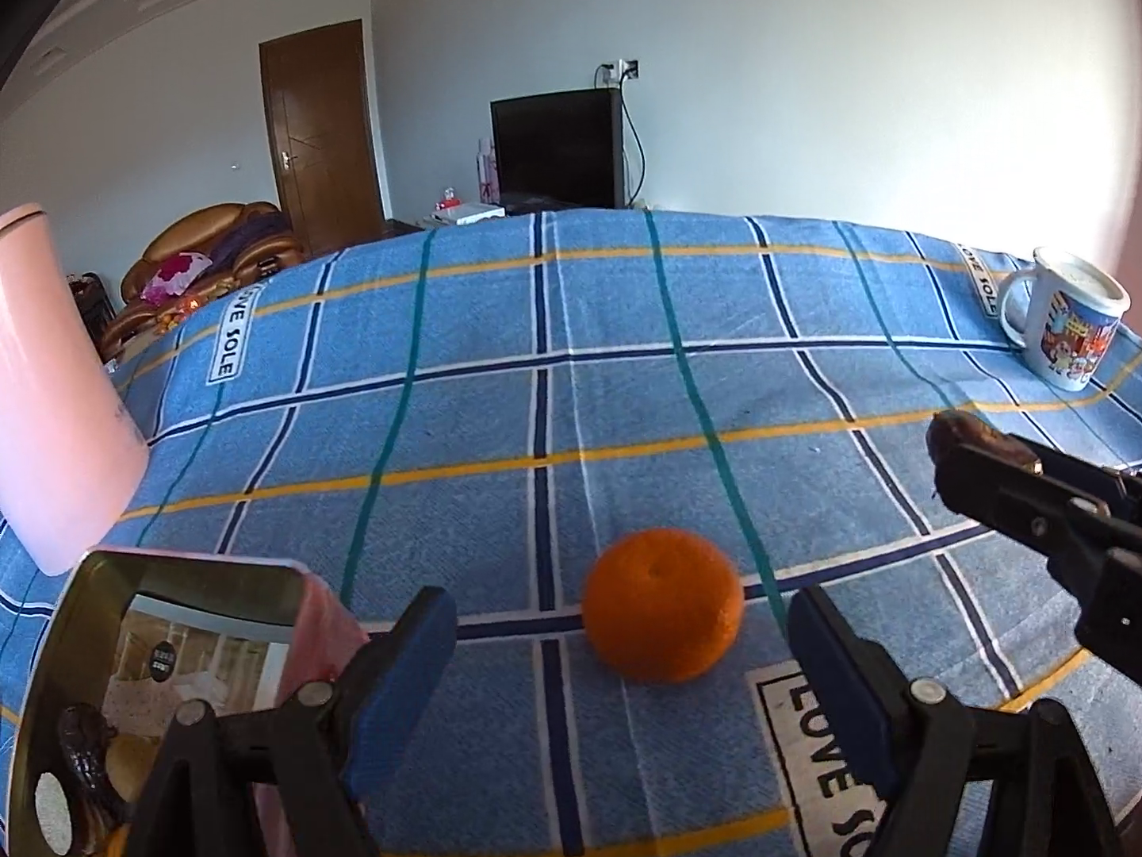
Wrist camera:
In the image, the chestnut is, relative to the orange near x=661, y=620, on the right.
Toward the chestnut, the orange near x=661, y=620 must move in the image in this vertical direction: up.
